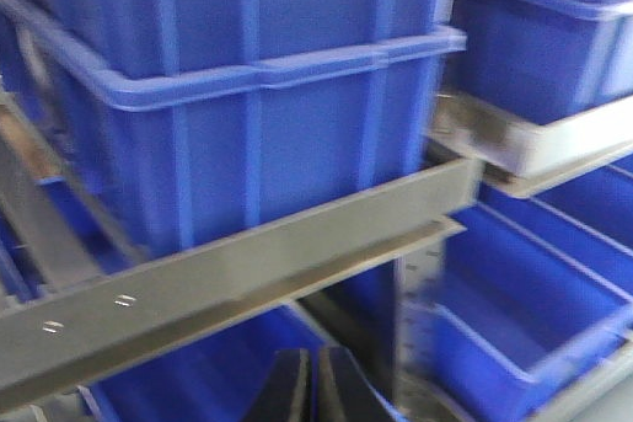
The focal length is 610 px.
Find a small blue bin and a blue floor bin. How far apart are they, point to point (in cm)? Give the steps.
Small blue bin: pixel (568, 239), depth ~ 131.4 cm
Blue floor bin: pixel (521, 321), depth ~ 124.0 cm
Gap across the image ~ 21.0 cm
Depth gap = 131.4 - 124.0 = 7.4 cm
Total distance = sqrt(gap across the image**2 + depth gap**2) = sqrt(21.0**2 + 7.4**2) = 22.3 cm
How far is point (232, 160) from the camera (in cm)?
53.2
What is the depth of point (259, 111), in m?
0.52
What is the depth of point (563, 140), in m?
0.84
